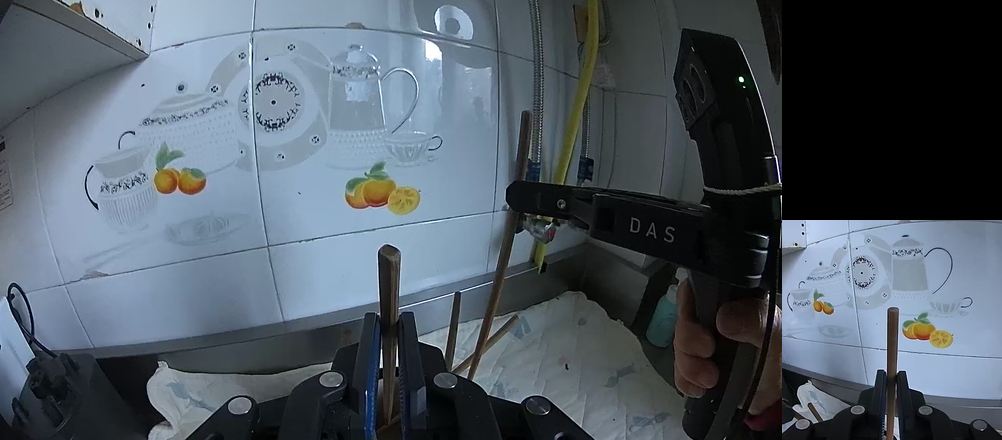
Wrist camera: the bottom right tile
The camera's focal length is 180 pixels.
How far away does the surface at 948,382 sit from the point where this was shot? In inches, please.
14.1 inches
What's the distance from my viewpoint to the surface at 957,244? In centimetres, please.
26.0 centimetres
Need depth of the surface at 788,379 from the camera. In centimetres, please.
51.8 centimetres
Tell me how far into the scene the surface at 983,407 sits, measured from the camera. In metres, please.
0.321 metres
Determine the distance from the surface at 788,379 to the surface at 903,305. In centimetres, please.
47.6 centimetres
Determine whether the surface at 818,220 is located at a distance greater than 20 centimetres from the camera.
Yes
